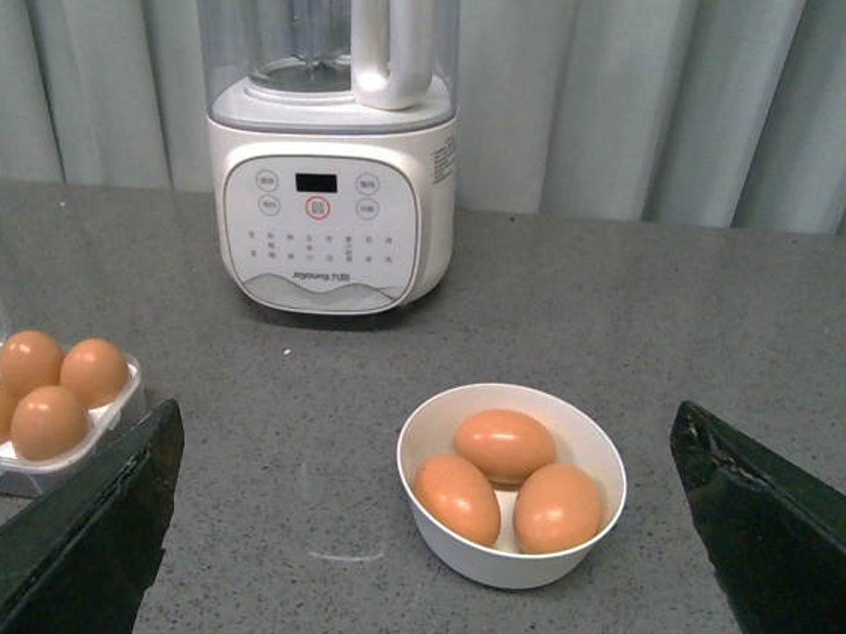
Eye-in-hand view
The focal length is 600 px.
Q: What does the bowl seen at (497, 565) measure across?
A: 12.0 centimeters wide.
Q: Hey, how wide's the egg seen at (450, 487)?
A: Something like 3.4 centimeters.
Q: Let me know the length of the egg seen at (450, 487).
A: Maybe 5.4 centimeters.
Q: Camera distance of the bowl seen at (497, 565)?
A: 28.8 centimeters or so.
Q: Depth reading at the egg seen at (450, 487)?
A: Looks like 31.3 centimeters.
